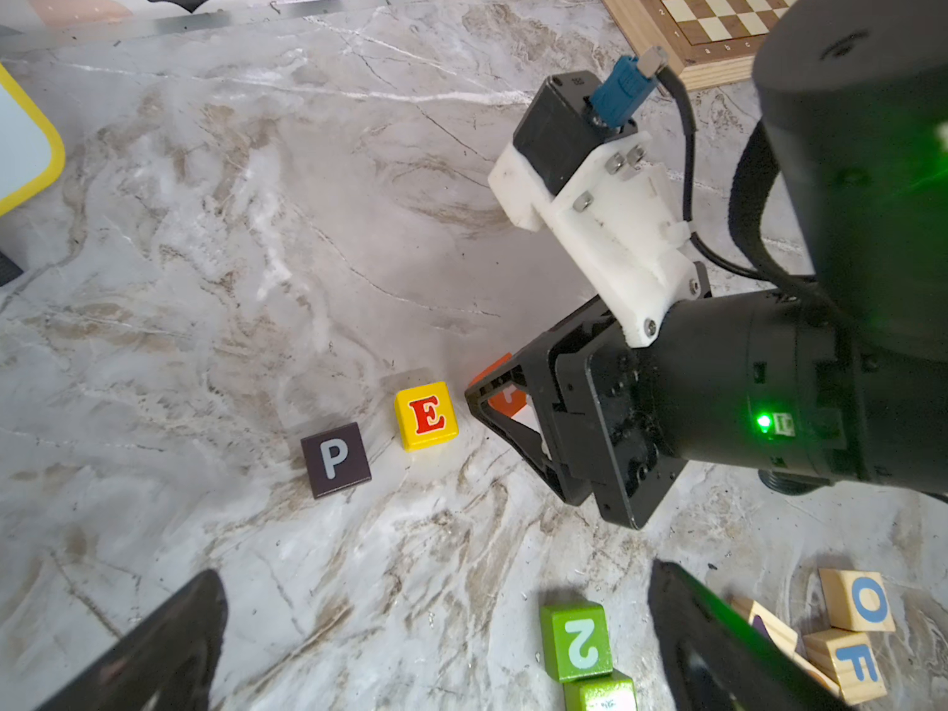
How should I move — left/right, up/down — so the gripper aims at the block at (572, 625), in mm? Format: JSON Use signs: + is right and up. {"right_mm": 66, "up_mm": -125}
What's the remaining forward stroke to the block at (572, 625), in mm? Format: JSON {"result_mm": 69}
